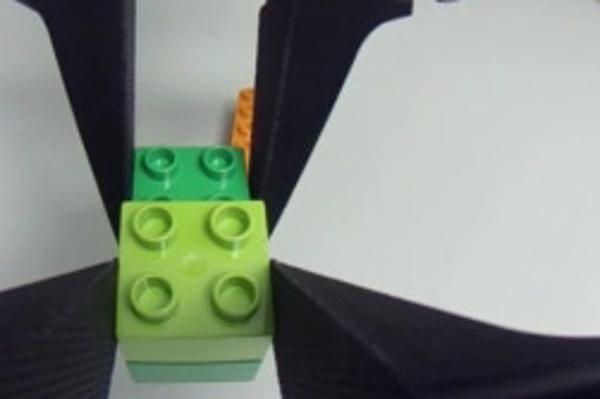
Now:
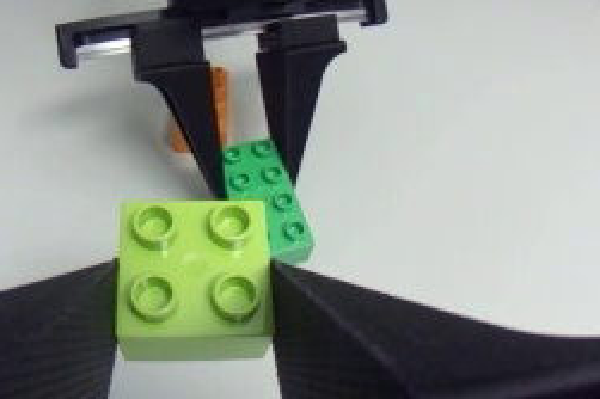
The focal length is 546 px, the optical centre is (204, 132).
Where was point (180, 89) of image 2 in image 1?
moved
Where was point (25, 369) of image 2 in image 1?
on the gripper
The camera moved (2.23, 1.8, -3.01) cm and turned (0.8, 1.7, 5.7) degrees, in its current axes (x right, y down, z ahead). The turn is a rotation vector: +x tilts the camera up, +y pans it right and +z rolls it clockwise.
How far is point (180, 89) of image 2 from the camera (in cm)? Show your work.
Match in image 1: it moved, so can't triangulate
Depth by eye ≈ 23.6 cm
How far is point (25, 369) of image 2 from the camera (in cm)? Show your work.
Match in image 1: it moves with the camera, so can't triangulate
Depth by eye ≈ 5.3 cm
